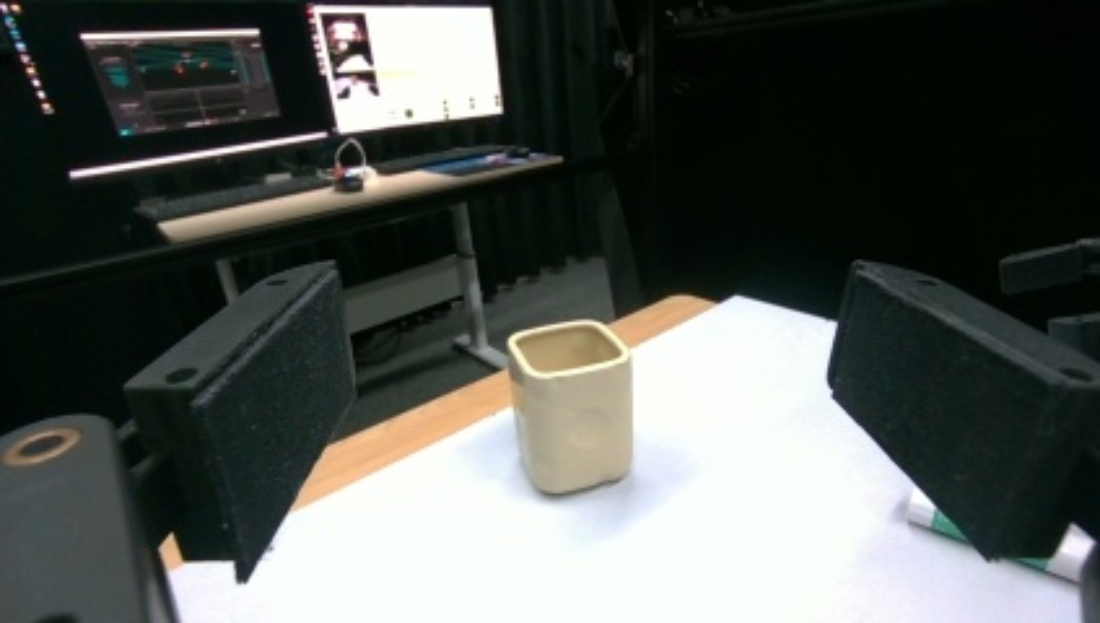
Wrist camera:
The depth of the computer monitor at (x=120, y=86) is 50 in.
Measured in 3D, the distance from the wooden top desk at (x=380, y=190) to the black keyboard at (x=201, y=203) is 16 in.
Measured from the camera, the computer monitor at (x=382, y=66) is 66 in away.
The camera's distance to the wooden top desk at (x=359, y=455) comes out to 21 in.
